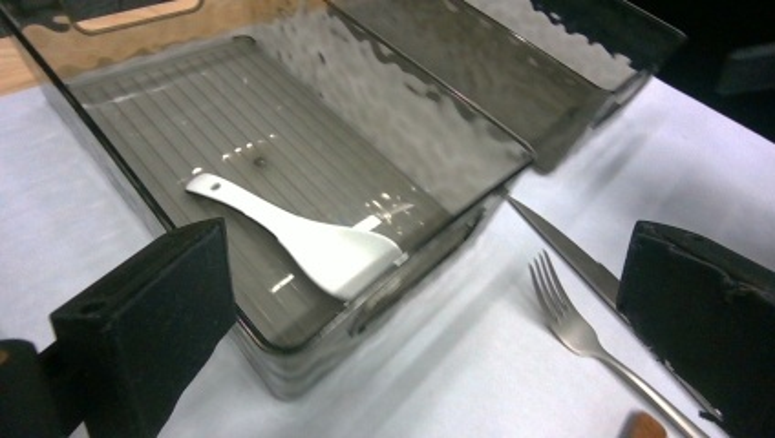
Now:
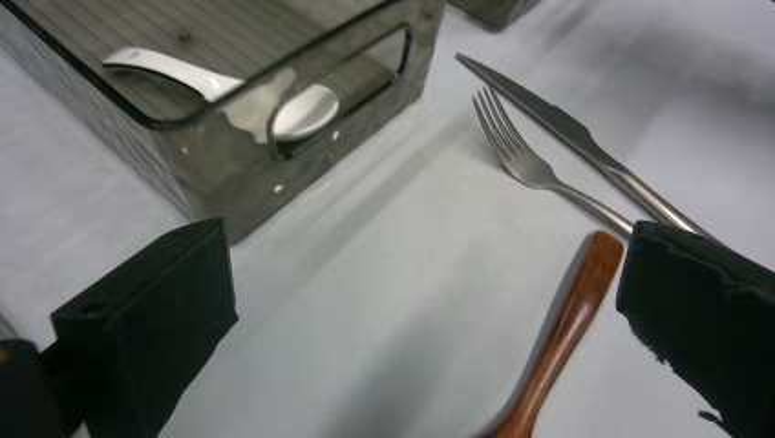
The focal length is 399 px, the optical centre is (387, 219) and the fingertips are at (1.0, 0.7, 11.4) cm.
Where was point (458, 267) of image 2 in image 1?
out of view
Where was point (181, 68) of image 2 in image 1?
[260, 206]
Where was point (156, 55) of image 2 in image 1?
[238, 189]
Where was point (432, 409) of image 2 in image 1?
out of view
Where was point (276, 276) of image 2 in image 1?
[334, 436]
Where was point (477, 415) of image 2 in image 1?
out of view
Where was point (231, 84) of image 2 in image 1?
[308, 227]
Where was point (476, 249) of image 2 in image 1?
[523, 422]
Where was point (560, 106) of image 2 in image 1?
[604, 264]
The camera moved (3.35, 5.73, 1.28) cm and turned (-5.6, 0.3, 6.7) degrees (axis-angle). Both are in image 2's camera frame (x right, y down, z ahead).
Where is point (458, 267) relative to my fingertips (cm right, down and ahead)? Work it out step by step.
Match in image 1: out of view, so can't triangulate
Estimated depth ≈ 18.3 cm
Right of the camera = (x - centre x) · depth / focal length = (458 - 387) · 18.3 / 399 = 3.3 cm
Down from the camera = (y - centre y) · depth / focal length = (267 - 219) · 18.3 / 399 = 2.2 cm
From the fingertips = (right, down, depth) - fingertips = (3.3, 2.2, 18.3) - (1.0, 0.7, 11.4) = (2.3, 1.5, 6.9) cm
Would closing now pinch that exact spot? no
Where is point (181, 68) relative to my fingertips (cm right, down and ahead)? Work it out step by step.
Match in image 1: (260, 206)
Lens distortion: small
Corrected for the turn = (260, 206) rotated by (5.6, -0.3, -6.7) degrees = (254, 182)
Shift in y = 182 - 68 = 114 px
Pixels from centre = 182 - 219 = -37 px
Depth = (focal length · move down - pixels from centre · move ahead) / shift = (399 · 5.73 - (-37) · 1.28) / 114 = (2286.27 - (-47.36)) / 114 = 2333.63 / 114 = 20.5 cm
Right of the camera ≈ -10.7 cm
Down from the camera ≈ -7.9 cm
From the fingertips = (right, down, depth) - fingertips = (-10.7, -7.9, 20.5) - (1.0, 0.7, 11.4) = (-11.7, -8.6, 9.1) cm
Would closing now pinch that exact spot? no
